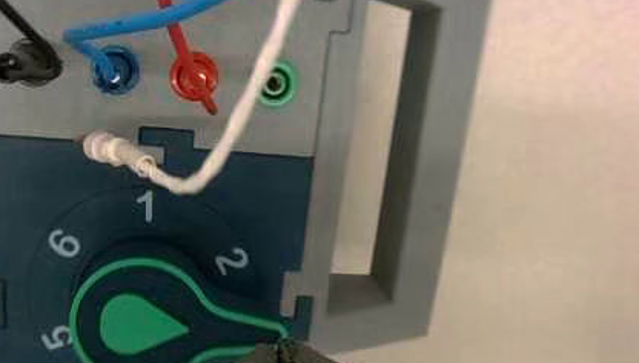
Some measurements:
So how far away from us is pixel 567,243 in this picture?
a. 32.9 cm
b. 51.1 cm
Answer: a.
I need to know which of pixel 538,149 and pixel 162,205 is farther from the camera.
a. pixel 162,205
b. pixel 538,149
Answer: b.
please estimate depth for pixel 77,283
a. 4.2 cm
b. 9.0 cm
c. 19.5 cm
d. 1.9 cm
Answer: c.
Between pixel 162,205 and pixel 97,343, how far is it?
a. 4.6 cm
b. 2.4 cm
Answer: a.
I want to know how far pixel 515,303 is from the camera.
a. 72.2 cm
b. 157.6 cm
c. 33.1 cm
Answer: c.
